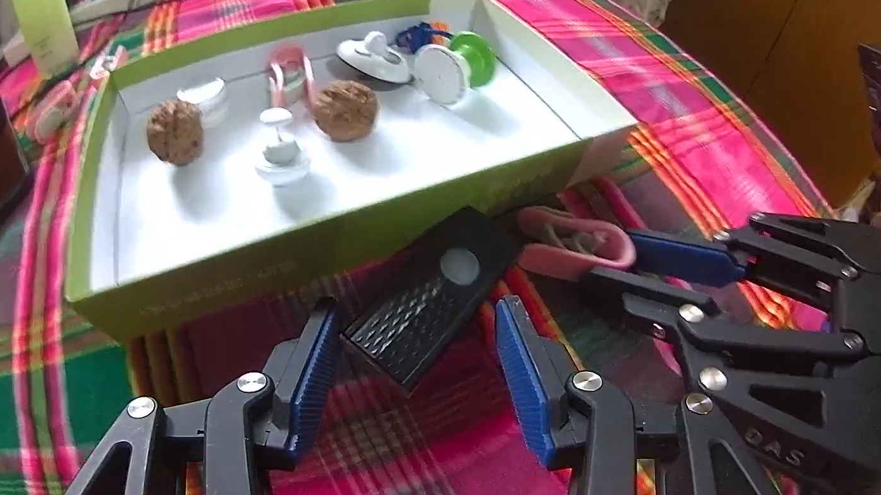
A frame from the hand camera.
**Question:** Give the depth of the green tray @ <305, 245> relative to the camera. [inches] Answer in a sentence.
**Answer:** The green tray @ <305, 245> appears at a camera distance of 4.6 inches.

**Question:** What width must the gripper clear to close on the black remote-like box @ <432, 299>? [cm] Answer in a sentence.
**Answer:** From the image, the width of the black remote-like box @ <432, 299> is estimated at 2.8 centimeters.

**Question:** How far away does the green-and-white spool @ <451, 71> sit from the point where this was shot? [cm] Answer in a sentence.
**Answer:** Measured from the camera, the green-and-white spool @ <451, 71> is 18.6 centimeters away.

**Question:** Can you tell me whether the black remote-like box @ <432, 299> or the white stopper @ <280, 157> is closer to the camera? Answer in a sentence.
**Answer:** Between the black remote-like box @ <432, 299> and the white stopper @ <280, 157>, the lens is nearest to the black remote-like box.

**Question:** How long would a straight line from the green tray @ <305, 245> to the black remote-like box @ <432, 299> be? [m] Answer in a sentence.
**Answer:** The 3D distance between the green tray @ <305, 245> and the black remote-like box @ <432, 299> comes to 0.043 meters.

